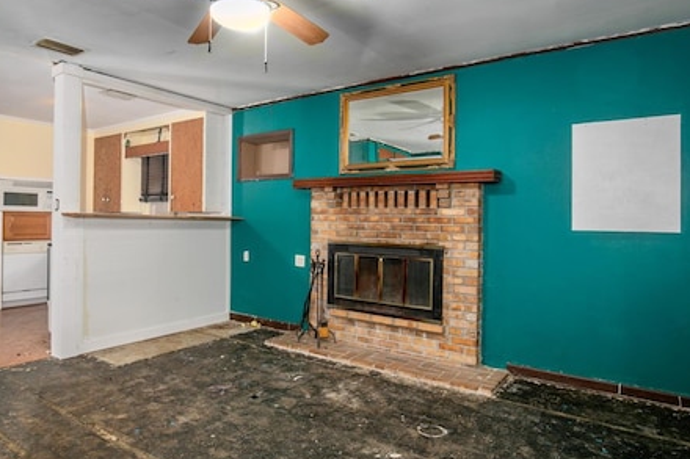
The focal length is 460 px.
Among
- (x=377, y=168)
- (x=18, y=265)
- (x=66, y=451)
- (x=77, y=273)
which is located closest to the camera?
(x=66, y=451)

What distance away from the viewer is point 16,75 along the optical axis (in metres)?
4.10

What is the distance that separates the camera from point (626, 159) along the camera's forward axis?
12.1 feet

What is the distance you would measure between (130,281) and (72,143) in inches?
58.6

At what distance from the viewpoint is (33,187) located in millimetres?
5962

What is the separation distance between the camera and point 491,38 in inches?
143

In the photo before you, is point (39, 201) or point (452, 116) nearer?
point (452, 116)

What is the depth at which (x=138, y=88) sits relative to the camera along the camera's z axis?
4503mm

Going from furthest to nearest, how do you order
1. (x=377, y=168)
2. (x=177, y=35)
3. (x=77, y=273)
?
(x=377, y=168), (x=77, y=273), (x=177, y=35)

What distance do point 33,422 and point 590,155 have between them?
14.2ft

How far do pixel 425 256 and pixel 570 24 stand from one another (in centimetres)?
210

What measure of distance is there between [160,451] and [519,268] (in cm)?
307

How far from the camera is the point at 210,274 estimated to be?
5486mm

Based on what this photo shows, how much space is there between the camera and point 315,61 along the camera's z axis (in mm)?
4028

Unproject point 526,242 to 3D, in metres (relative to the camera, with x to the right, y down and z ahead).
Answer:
(1.47, 0.09, 4.06)

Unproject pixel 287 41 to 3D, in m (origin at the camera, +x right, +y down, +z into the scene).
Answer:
(-0.46, -1.49, 3.53)

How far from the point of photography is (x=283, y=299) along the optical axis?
17.5ft

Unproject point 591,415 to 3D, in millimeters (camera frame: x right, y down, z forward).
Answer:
(1597, 1222, 3334)

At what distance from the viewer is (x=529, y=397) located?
3.62 metres

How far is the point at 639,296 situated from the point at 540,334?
740mm

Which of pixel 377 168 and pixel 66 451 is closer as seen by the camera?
pixel 66 451

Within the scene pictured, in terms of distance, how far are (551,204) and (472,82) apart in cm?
126
